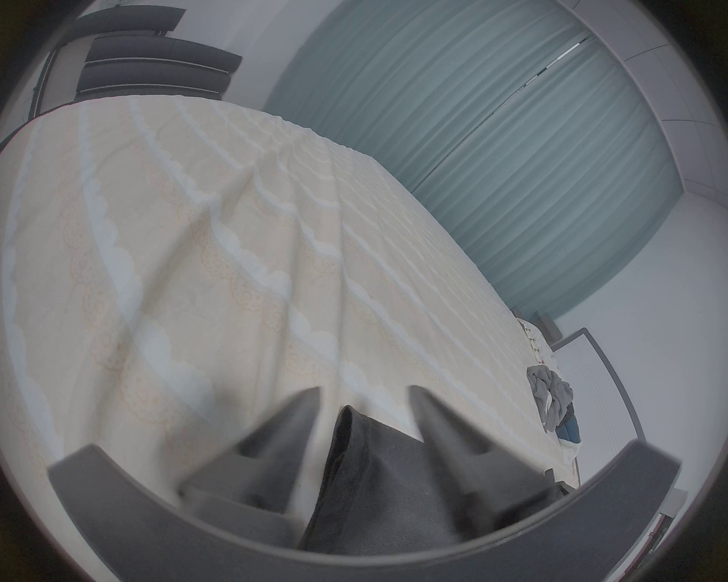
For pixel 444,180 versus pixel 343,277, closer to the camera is pixel 343,277.
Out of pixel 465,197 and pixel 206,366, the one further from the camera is pixel 465,197.
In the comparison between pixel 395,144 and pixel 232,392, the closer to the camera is pixel 232,392.
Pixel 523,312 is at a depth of 4.7 ft.
